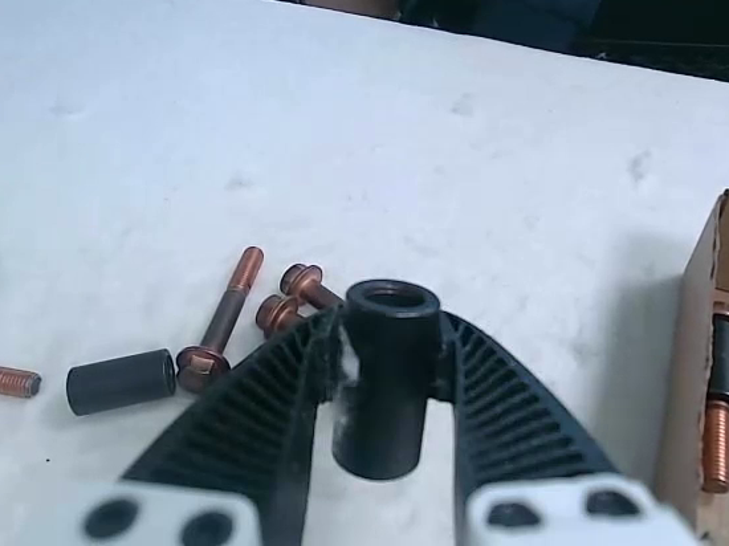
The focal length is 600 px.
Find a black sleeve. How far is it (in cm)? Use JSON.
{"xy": [385, 392], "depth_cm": 12.7}
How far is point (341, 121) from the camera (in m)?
0.366
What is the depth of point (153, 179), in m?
0.321
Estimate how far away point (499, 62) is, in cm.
42.2
